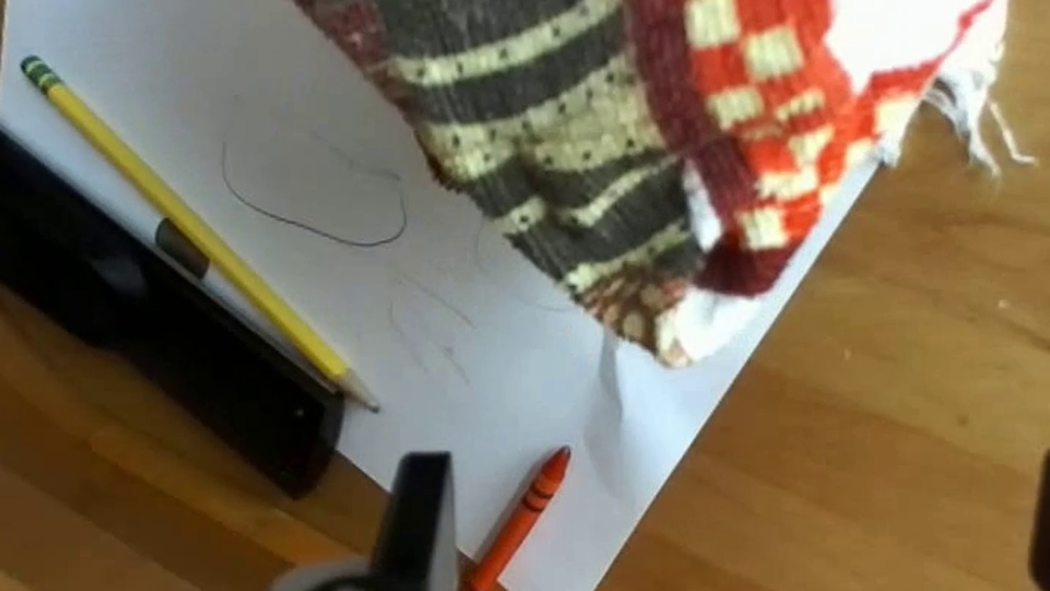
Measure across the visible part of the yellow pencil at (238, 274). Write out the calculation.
Real size ≈ 18.1 cm
Opposite edges: (24, 60), (375, 410)
Size in the image = √((375 - 24)² + (410 - 60)²) = 496 px
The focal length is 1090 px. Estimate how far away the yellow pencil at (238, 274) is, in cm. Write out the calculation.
Depth = focal length × real size / size in the image = 1090 × 18.1 / 496 = 39.8 cm
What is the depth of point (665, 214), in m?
0.153
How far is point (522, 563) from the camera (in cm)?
36.4
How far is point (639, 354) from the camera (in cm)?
30.7
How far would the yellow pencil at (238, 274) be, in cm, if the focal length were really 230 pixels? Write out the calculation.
Depth = focal length × real size / size in the image = 230 × 18.1 / 496 = 8.4 cm
